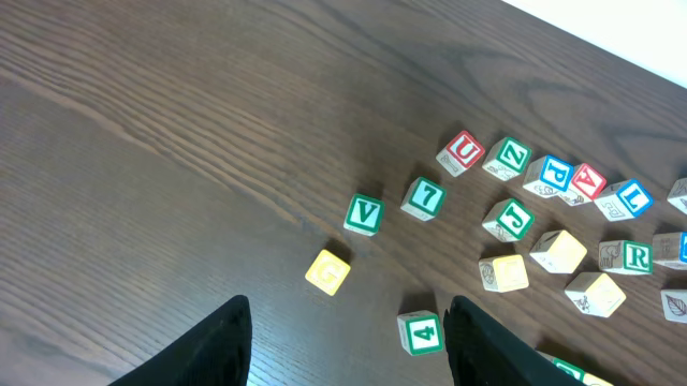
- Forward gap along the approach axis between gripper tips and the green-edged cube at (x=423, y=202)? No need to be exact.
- 22 centimetres.
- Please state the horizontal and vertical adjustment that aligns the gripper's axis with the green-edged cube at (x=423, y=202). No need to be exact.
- 7 centimetres right, 8 centimetres down.
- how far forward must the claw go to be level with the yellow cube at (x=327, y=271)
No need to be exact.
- 17 centimetres.
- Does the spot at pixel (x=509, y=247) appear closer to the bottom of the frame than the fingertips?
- No.
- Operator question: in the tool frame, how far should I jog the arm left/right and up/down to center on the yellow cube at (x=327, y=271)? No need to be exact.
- 2 centimetres left, 12 centimetres down.
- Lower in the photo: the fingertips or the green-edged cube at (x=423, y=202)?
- The fingertips.
